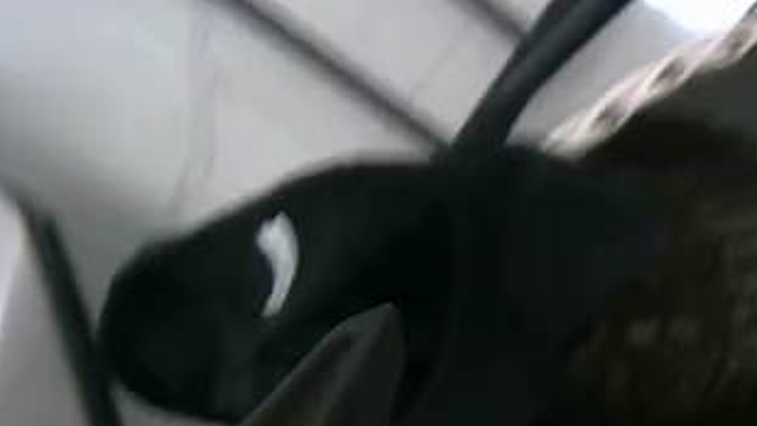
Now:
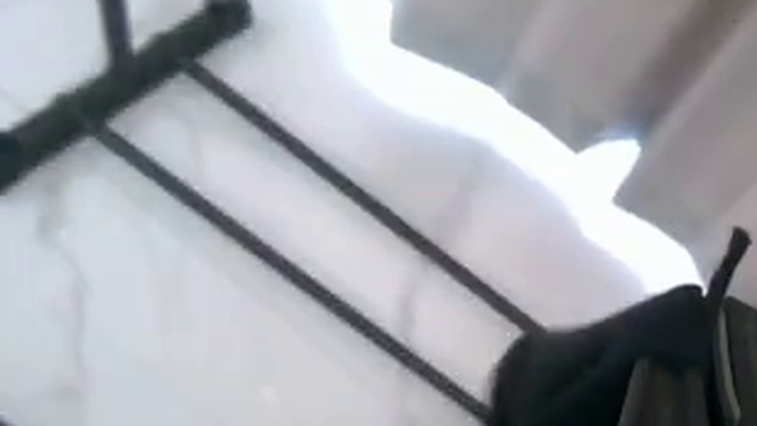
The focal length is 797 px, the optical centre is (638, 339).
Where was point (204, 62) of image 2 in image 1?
out of view
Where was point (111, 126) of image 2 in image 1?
out of view
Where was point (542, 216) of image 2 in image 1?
out of view
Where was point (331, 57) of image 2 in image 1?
out of view
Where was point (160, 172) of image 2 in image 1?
out of view
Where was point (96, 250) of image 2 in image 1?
out of view
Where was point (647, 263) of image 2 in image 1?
out of view
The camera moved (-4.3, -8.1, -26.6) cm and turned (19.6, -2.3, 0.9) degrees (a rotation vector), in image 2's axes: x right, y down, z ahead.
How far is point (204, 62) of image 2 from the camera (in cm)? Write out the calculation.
In image 1: out of view, so can't triangulate
Depth ≈ 97.3 cm
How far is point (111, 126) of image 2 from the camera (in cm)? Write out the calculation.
In image 1: out of view, so can't triangulate
Depth ≈ 89.1 cm
